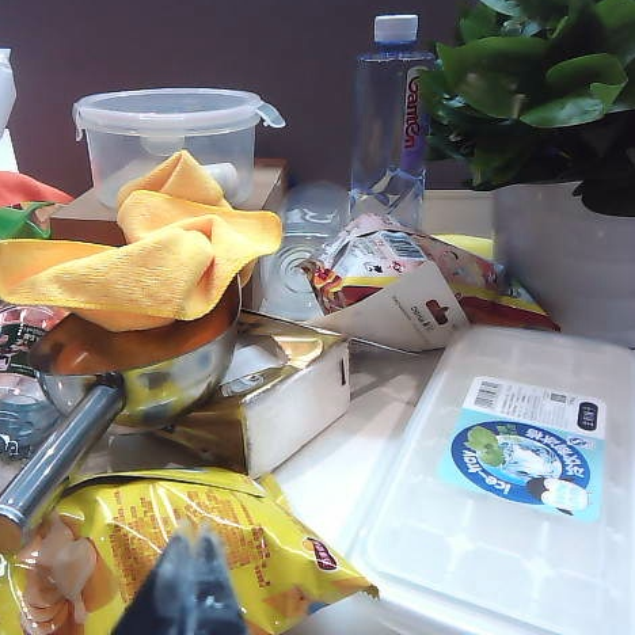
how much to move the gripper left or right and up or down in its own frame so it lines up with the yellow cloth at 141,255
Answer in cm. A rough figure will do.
left by 6; down by 9

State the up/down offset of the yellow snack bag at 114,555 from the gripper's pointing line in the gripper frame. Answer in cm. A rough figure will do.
down by 12

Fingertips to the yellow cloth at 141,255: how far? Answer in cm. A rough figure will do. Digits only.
29

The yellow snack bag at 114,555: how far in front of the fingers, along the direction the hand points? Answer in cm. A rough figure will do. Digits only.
9

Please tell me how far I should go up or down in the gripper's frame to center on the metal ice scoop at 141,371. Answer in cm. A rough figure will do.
down by 10

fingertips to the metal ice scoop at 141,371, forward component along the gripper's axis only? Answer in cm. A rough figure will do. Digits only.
18

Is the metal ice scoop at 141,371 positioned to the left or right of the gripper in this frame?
left

